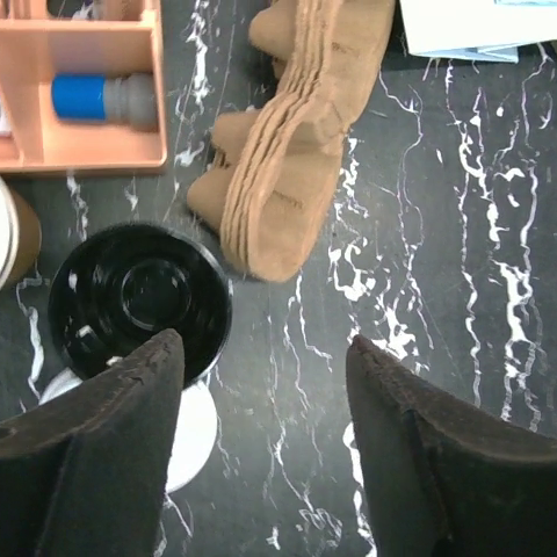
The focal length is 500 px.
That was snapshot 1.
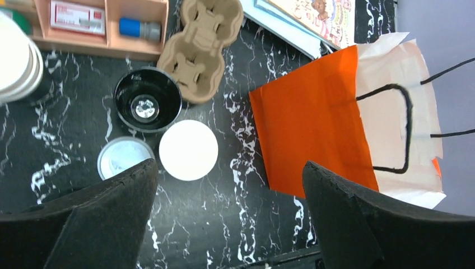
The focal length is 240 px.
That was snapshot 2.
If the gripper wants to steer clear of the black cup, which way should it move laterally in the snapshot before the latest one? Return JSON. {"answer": "right"}
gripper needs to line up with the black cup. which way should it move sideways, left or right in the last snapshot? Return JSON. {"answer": "left"}
